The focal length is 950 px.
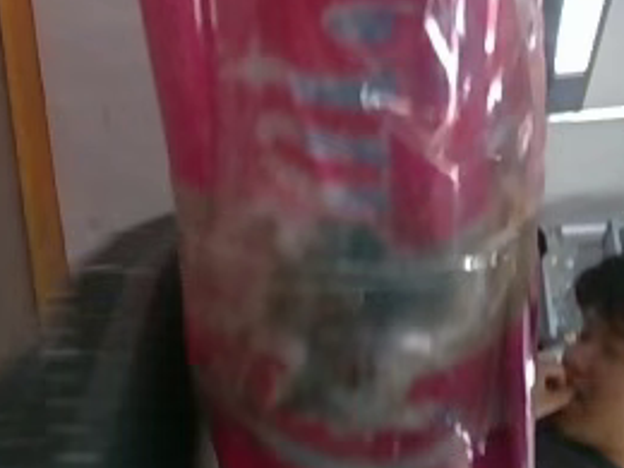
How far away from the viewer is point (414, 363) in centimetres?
6.9

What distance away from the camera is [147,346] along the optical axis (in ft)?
0.246

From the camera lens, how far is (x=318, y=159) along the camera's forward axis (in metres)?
0.065

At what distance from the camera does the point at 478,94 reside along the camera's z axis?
6.4 cm

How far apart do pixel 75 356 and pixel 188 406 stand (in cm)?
1.3

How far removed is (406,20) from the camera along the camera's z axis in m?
0.061

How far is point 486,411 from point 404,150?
0.077ft

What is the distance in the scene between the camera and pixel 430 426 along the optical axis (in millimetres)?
72

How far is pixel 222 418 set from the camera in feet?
0.253

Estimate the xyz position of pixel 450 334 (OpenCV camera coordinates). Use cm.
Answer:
(1.0, 0.7, 6.9)

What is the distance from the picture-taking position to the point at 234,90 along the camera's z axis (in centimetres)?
6.5

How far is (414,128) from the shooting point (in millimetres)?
63

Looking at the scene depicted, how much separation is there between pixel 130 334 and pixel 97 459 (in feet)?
0.039

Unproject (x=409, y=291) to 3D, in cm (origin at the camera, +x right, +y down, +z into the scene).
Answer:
(0.7, 0.4, 6.7)

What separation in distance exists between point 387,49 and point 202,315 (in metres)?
0.025

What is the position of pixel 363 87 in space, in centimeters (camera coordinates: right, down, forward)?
(0.3, -1.0, 6.3)
